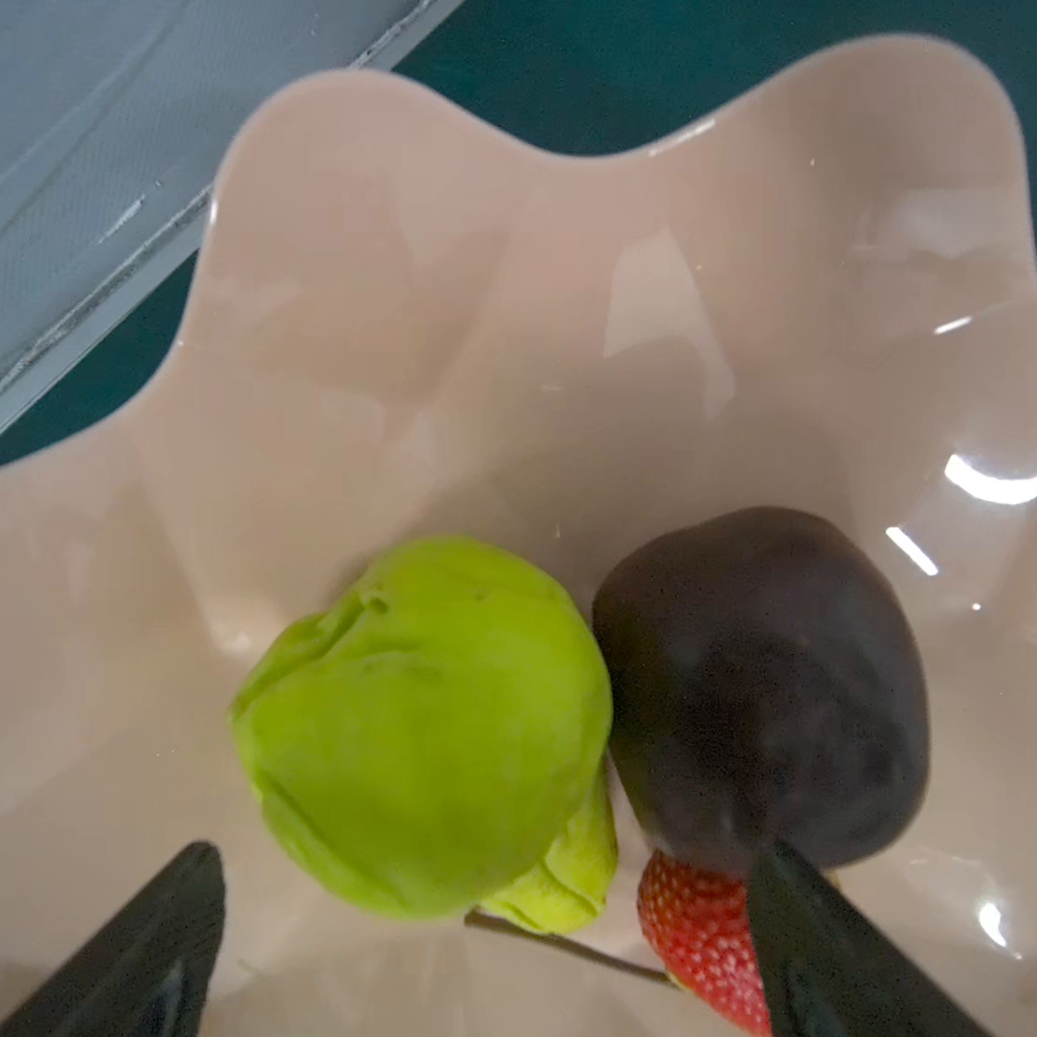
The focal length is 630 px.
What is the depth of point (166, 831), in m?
0.127
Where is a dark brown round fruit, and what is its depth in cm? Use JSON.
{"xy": [754, 633], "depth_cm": 10.1}
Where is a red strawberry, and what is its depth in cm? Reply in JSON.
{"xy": [692, 904], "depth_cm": 12.5}
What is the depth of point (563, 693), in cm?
9.9
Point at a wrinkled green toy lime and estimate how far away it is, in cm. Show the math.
Pixel: (420, 710)
Opposite edges: (283, 845), (582, 618)
Apparent size = √((582 - 283)² + (845 - 618)²) = 375 px
Actual size ≈ 5.8 cm
Depth = focal length · actual size / apparent size = 630 · 5.8 / 375 = 9.7 cm
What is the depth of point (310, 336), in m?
0.120
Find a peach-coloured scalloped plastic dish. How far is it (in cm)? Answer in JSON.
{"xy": [506, 344], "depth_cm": 13.2}
